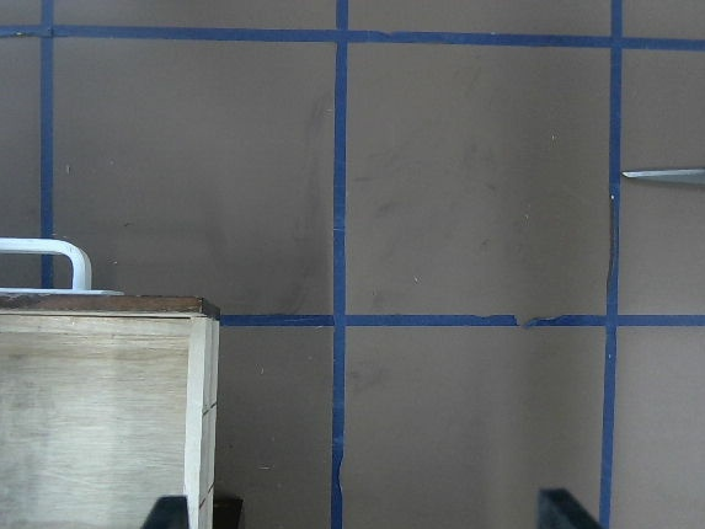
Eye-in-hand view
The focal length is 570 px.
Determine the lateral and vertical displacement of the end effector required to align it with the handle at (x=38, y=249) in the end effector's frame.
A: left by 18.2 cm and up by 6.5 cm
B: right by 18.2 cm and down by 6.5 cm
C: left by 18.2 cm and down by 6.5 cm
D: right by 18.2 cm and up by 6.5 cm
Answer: A: left by 18.2 cm and up by 6.5 cm
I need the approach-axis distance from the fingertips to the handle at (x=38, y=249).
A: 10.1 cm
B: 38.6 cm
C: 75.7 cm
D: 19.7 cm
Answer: D: 19.7 cm
